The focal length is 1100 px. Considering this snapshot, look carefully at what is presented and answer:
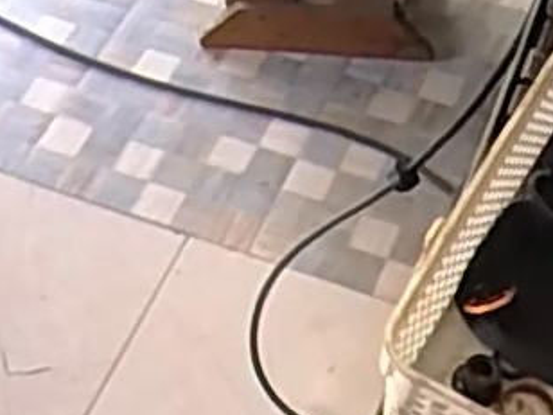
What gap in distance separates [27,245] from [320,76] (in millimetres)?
552

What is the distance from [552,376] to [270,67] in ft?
4.42

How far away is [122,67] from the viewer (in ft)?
6.21

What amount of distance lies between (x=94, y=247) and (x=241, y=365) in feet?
1.04

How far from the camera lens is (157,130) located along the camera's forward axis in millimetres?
1803

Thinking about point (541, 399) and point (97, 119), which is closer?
point (541, 399)

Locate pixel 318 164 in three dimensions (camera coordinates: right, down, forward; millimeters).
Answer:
(68, -69, 1767)

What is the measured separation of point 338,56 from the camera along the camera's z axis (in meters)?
1.88

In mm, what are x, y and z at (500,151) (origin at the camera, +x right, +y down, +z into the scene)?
(121, -30, 592)

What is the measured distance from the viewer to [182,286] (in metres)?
1.64

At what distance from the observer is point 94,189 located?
5.709 ft

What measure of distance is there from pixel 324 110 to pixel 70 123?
1.344ft

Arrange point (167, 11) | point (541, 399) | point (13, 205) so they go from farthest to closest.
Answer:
1. point (167, 11)
2. point (13, 205)
3. point (541, 399)

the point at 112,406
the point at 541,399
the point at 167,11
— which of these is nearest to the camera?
the point at 541,399

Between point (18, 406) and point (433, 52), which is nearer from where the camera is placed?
point (18, 406)

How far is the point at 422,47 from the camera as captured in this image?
6.307ft

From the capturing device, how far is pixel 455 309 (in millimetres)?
606

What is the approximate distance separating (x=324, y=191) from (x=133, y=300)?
1.121 ft

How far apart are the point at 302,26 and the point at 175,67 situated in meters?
0.23

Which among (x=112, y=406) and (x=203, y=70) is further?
(x=203, y=70)

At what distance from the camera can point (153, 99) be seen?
6.047 ft

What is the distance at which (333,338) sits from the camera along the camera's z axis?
1.54 m

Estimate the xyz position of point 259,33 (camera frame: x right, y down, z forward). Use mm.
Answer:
(-28, -293, 1874)
